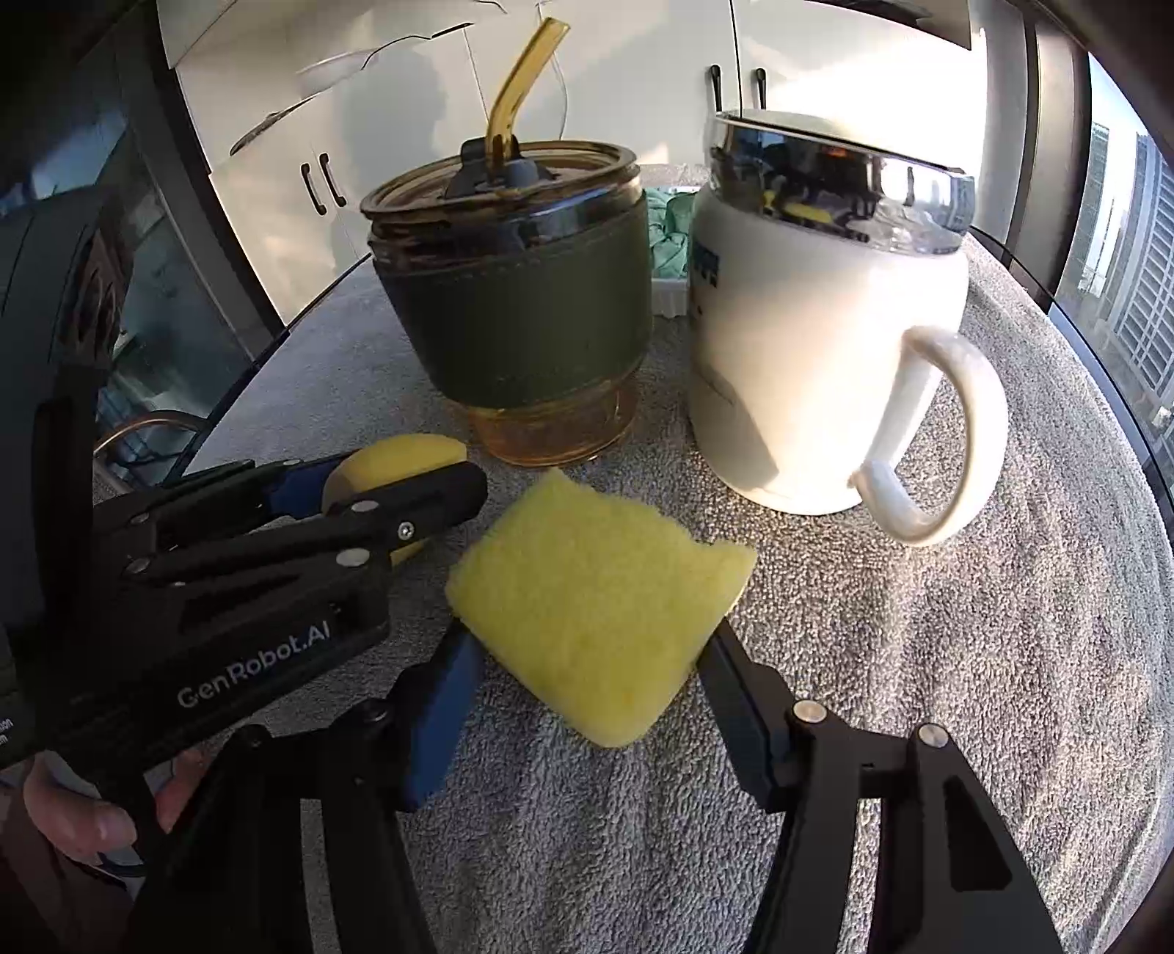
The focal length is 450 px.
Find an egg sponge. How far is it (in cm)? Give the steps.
Location: (585, 591)
Endpoints: (525, 685), (653, 508)
Size in pixels = √((653 − 525)² + (685 − 508)²) = 218 px
Actual size ≈ 5.6 cm
Depth = focal length × actual size ÷ size in pixels = 450 × 5.6 ÷ 218 = 11.6 cm
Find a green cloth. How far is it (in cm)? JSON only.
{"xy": [670, 210], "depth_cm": 22.3}
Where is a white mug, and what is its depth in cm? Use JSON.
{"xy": [825, 336], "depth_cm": 9.2}
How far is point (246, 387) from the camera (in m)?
0.280
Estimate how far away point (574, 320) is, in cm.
11.6
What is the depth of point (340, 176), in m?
0.586
